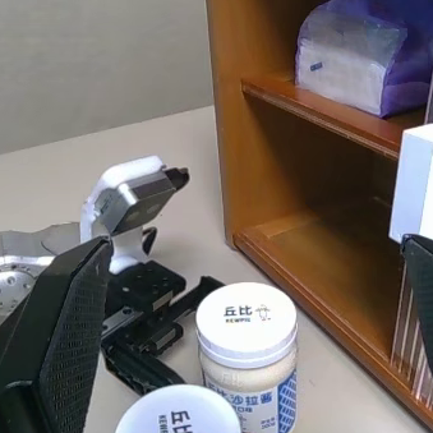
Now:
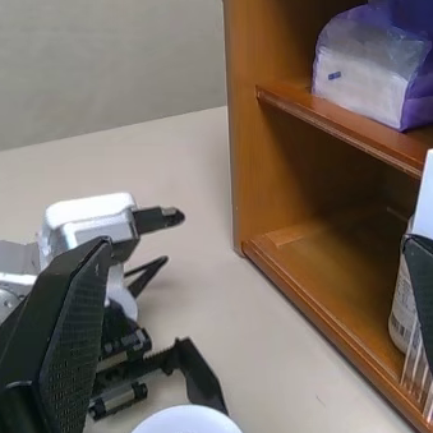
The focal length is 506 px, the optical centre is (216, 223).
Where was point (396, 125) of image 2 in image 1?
[377, 112]
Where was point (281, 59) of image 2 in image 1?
[265, 53]
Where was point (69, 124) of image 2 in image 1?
[62, 129]
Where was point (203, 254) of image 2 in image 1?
[196, 248]
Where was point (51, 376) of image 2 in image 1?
on the gripper
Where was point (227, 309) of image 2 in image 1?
hidden
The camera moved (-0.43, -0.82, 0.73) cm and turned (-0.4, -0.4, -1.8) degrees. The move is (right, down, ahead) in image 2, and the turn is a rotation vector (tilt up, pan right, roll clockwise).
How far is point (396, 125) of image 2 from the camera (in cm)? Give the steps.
Match in image 1: (377, 112)
Lens distortion: small
Without the rotation = (377, 112) rotated by (0.4, 0.4, 1.8) degrees = (385, 113)
Parallax in y = 113 - 125 = -12 px
Pixels from centre = 113 - 223 = -110 px
Depth = (focal length · move down - pixels from centre · move ahead) / parallax = (506 · (-0.82) - (-110) · 0.73) / (-12) = (-414.92 - (-80.3)) / (-12) = -334.62 / (-12) = 27.9 cm
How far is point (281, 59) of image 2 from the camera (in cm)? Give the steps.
Match in image 1: (265, 53)
Lens distortion: small
Without the rotation = (265, 53) rotated by (0.4, 0.4, 1.8) degrees = (274, 51)
Parallax in y = 51 - 59 = -8 px, too small to triangulate
Depth by eye ≈ 34.9 cm
